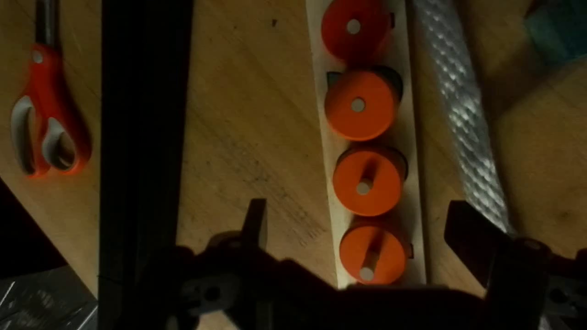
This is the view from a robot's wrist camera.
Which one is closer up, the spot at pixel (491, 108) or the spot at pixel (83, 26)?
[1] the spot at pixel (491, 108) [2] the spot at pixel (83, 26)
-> [1]
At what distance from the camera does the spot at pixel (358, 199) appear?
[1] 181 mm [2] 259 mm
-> [1]
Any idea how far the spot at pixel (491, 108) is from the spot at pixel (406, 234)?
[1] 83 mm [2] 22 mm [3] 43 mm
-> [1]
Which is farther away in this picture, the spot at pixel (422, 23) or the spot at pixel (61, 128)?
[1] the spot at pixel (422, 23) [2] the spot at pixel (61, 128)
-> [2]
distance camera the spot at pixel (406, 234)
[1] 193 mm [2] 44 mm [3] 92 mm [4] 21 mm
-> [1]
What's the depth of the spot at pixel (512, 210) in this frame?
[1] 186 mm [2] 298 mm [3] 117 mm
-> [1]
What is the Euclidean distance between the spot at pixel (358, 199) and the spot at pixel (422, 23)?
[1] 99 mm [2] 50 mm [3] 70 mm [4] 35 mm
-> [1]
